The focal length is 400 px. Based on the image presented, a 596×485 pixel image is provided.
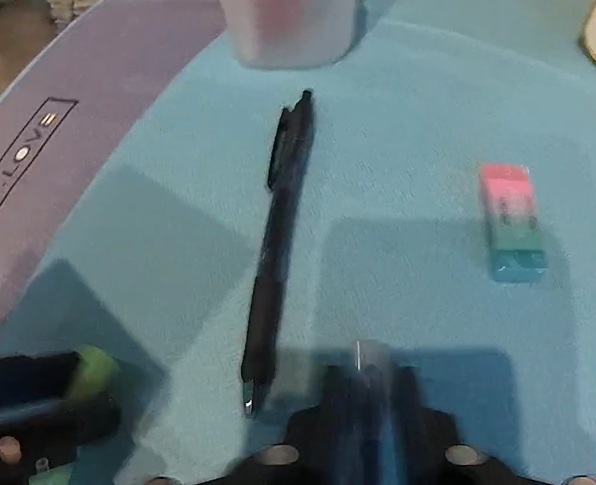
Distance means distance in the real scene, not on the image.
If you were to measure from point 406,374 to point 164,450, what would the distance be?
8.6 cm

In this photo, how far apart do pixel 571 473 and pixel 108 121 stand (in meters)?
0.27

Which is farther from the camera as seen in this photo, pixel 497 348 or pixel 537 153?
pixel 537 153

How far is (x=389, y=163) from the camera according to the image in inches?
6.29

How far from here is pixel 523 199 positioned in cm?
13.3

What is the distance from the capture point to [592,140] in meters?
0.15

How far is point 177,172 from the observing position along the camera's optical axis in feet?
0.57

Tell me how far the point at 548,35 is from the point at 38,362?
31.5 centimetres

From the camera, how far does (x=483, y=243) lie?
0.14 m

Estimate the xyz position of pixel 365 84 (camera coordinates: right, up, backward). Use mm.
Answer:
(31, 78, -184)

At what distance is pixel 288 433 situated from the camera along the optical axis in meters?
0.09

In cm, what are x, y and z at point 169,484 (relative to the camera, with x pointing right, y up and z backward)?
(-2.9, -4.8, -6.8)

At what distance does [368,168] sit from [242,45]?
0.10 metres

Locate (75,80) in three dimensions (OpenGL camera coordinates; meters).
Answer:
(-0.156, 0.111, -0.228)

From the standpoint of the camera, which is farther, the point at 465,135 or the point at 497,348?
the point at 465,135

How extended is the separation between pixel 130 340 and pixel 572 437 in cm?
16.4

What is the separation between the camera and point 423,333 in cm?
12.6

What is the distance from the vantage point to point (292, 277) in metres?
0.14

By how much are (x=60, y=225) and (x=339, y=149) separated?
13.7cm

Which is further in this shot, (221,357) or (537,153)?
(537,153)

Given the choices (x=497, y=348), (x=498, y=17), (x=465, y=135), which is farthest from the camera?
(x=498, y=17)

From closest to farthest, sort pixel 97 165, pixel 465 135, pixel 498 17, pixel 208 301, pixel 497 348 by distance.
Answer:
pixel 497 348, pixel 208 301, pixel 465 135, pixel 97 165, pixel 498 17

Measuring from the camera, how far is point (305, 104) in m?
0.17
